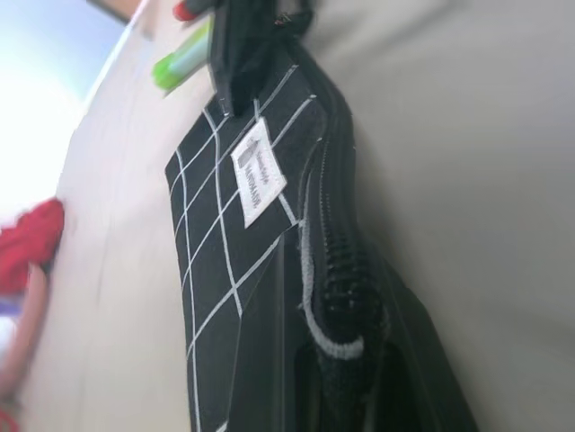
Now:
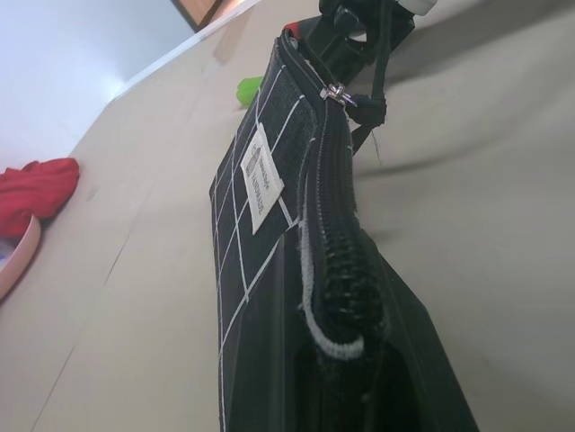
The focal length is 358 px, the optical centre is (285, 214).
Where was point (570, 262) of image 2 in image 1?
[459, 135]
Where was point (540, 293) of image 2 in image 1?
[435, 180]
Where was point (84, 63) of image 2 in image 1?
[35, 102]
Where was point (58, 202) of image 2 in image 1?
[52, 243]
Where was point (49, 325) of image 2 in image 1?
[68, 357]
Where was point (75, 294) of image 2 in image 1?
[79, 323]
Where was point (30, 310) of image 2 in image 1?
[53, 349]
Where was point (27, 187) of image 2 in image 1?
[17, 240]
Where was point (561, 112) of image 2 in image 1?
out of view
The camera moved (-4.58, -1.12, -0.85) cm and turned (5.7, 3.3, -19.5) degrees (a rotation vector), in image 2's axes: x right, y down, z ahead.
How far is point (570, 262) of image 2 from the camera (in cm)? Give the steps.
Same point in image 1: (459, 135)
Lens distortion: too large to triangulate
Depth by eye ≈ 11.4 cm
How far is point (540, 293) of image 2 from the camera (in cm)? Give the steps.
Same point in image 1: (435, 180)
Lens distortion: too large to triangulate
Depth by eye ≈ 11.3 cm
